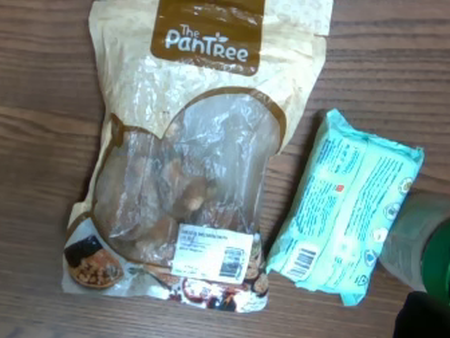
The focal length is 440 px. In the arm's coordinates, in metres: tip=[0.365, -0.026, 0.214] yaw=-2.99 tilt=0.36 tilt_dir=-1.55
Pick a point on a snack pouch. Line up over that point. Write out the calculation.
Snack pouch: pixel (210, 48)
Spot straight below the gripper: (147, 184)
Gap right in the picture ≈ 0.039 m
Gap up in the picture ≈ 0.086 m
Picture right, in the arm's axes = (cos(yaw), sin(yaw)) = (cos(-2.99), sin(-2.99)) = (-0.989, -0.151)
Picture up, in the arm's axes = (-sin(yaw), cos(yaw)) = (0.151, -0.989)
Move = gap right · picture right + gap up · picture up = 0.039 · (-0.989, -0.151) + 0.086 · (0.151, -0.989) = (-0.026, -0.091) m
Target = tip + move = (0.365, -0.026) + (-0.026, -0.091) = (0.339, -0.117) m
Distance to move = √((-0.026)² + (-0.091)²) = 0.095 m
Lined up before the move (within 0.02 m)? 0.095 ≥ 0.02, so no
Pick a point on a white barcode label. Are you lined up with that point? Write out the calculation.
White barcode label: pixel (213, 250)
Spot straight below the gripper: (147, 184)
Gap right in the picture ≈ 0.043 m
Gap up in the picture ≈ -0.043 m
Picture right, in the arm's axes = (cos(yaw), sin(yaw)) = (cos(-2.99), sin(-2.99)) = (-0.989, -0.151)
Picture up, in the arm's axes = (-sin(yaw), cos(yaw)) = (0.151, -0.989)
Move = gap right · picture right + gap up · picture up = 0.043 · (-0.989, -0.151) + (-0.043) · (0.151, -0.989) = (-0.049, 0.036) m
Target = tip + move = (0.365, -0.026) + (-0.049, 0.036) = (0.316, 0.010) m
Distance to move = √((-0.049)² + 0.036²) = 0.061 m
Lined up (within 0.02 m)? 0.061 ≥ 0.02, so no
